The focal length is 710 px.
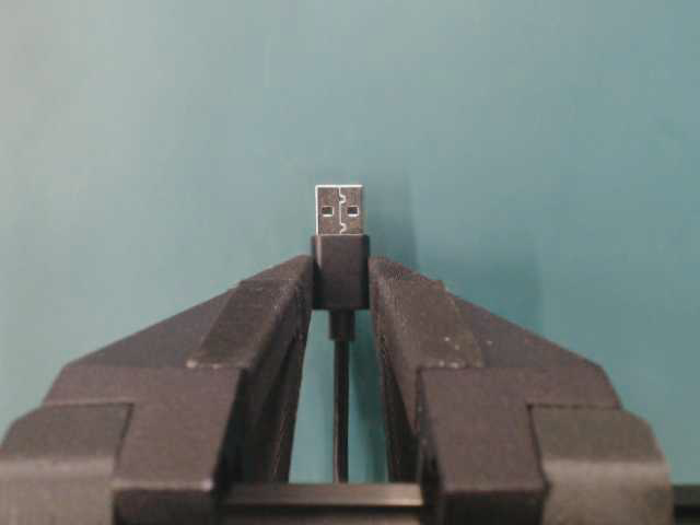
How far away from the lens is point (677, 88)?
19.6cm

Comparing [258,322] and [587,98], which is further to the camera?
[587,98]

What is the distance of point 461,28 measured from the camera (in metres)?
0.202

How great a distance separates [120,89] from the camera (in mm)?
202

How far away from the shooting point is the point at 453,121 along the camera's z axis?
0.197 meters

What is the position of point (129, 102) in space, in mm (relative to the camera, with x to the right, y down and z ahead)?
(-61, -48, 201)

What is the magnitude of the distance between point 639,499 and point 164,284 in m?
0.146

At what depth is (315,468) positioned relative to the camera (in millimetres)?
185

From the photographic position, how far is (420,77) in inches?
7.83

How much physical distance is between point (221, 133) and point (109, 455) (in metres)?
0.140

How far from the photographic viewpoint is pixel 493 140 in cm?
19.5

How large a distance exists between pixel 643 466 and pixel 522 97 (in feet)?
0.476

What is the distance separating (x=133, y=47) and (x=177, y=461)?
0.163 meters

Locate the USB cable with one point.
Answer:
(340, 275)

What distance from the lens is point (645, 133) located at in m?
0.194

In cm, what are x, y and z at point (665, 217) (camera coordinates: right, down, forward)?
(8.6, -1.5, 19.0)

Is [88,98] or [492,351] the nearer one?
[492,351]
